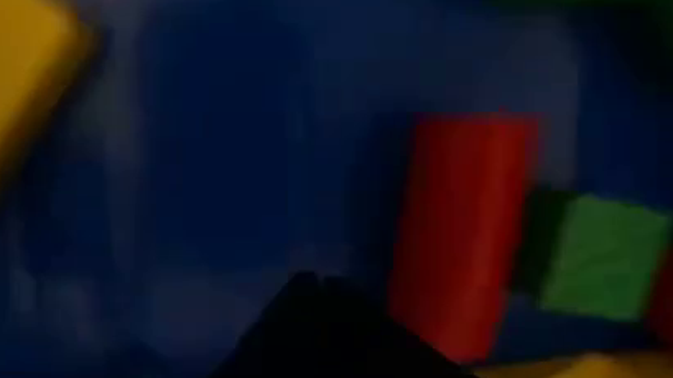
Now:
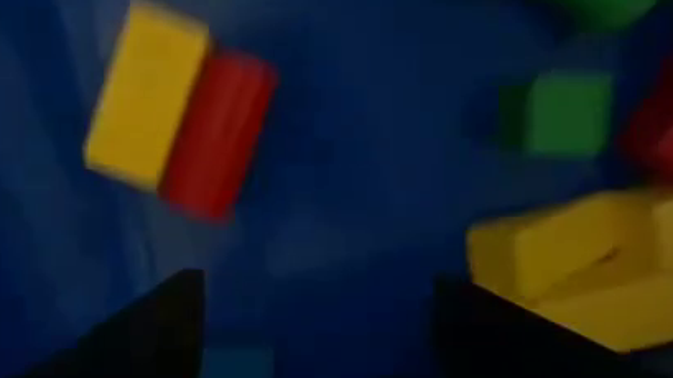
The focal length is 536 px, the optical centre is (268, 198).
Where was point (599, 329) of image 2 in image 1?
out of view
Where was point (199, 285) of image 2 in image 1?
on the gripper
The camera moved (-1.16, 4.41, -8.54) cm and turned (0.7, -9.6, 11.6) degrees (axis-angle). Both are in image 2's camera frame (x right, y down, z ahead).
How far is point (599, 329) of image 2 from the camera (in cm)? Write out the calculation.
Match in image 1: out of view, so can't triangulate
Depth ≈ 20.7 cm
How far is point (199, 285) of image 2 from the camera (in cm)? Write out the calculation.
Match in image 1: it moves with the camera, so can't triangulate
Depth ≈ 9.9 cm
